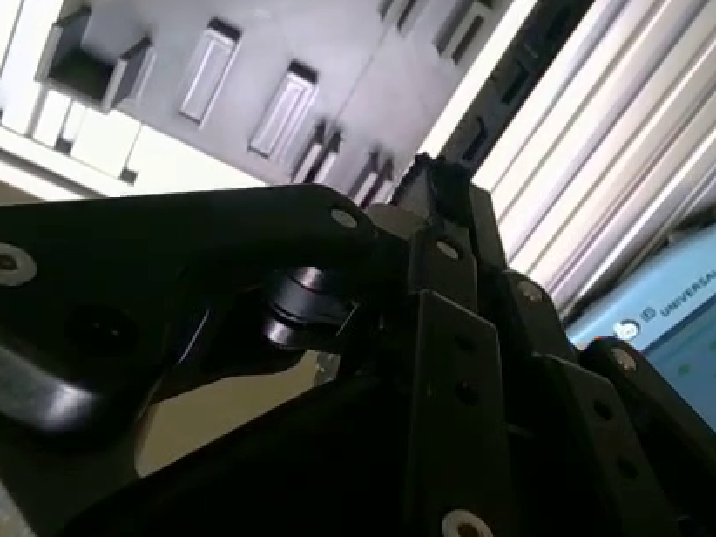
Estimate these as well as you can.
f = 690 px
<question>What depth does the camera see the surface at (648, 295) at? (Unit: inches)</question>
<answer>16.7 in</answer>
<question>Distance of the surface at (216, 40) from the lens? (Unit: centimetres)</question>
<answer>37.2 cm</answer>
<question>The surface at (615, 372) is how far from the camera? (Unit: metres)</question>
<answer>0.108 m</answer>
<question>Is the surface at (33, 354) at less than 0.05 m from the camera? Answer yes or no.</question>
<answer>No</answer>
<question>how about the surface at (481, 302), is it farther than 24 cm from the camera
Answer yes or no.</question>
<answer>No</answer>
